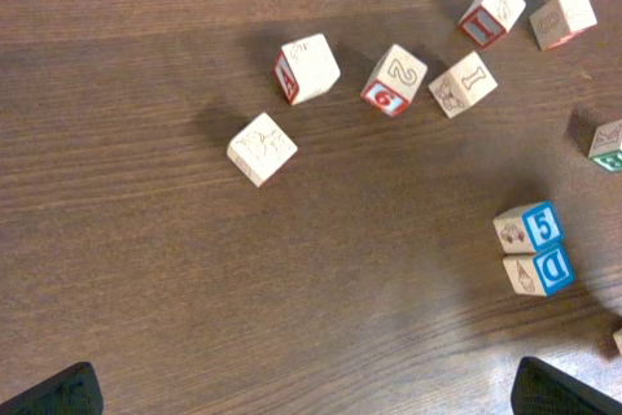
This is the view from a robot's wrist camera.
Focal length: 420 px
Q: Pushing the green-marked block at (614, 161) from its right side in the image, would it travel toward the edge or the middle of the photo?
A: the middle
Q: Does dragging the green-marked block at (614, 161) rightward take it away from the middle of the image?
A: yes
